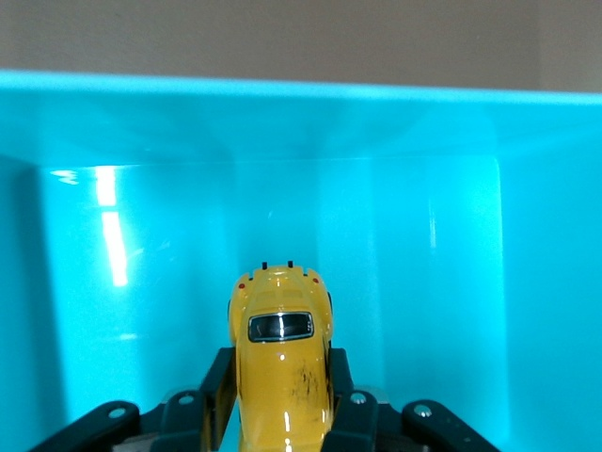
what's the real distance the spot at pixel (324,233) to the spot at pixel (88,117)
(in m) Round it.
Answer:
approx 0.14m
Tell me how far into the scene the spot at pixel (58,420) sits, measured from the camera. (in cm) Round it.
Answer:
About 18cm.
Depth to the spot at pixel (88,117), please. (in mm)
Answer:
It's roughly 117mm from the lens.
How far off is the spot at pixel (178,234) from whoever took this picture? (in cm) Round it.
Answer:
Around 20cm.
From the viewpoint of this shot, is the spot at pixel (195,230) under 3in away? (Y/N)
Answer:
N
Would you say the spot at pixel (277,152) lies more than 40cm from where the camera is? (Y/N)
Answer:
N
